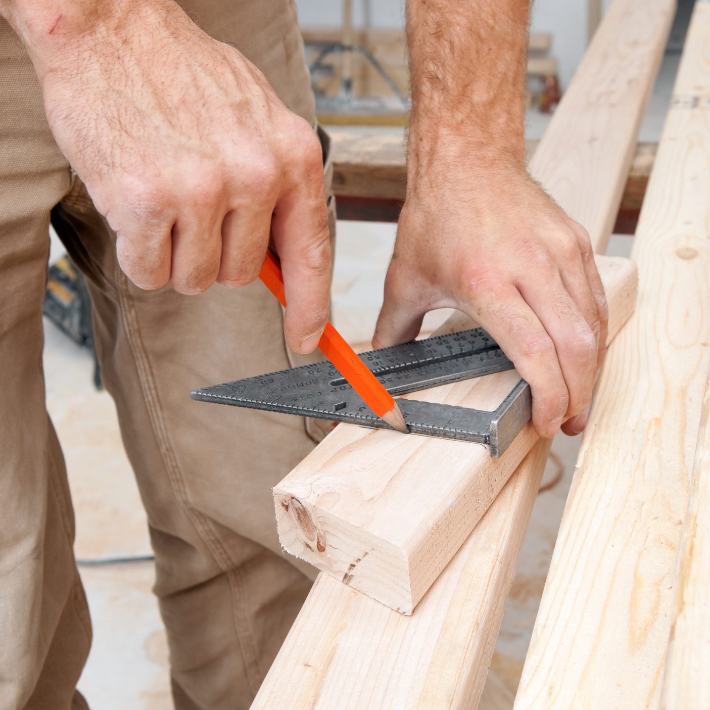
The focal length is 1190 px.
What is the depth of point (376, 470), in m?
0.674
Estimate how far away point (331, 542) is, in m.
0.650
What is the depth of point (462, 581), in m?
0.654
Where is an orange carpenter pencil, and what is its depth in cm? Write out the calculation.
Location: (341, 357)
Endpoints: (263, 266), (407, 431)
Size in pixels = √((407 - 263)² + (431 - 266)²) = 219 px
True size ≈ 12.6 cm
Distance = focal length × true size / size in pixels = 1190 × 12.6 / 219 = 68.5 cm
